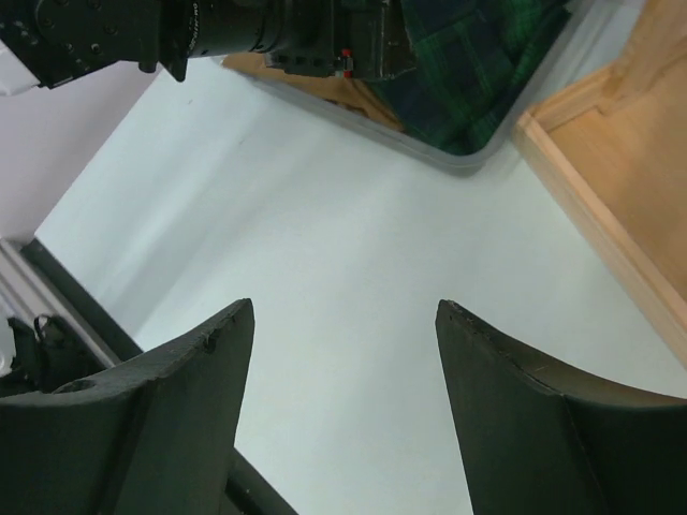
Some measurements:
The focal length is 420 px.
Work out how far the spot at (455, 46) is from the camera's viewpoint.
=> 44.5 cm
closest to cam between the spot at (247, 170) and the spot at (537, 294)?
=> the spot at (537, 294)
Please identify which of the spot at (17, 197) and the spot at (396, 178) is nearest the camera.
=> the spot at (396, 178)
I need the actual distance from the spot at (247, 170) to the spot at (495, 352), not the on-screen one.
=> 55.1 cm
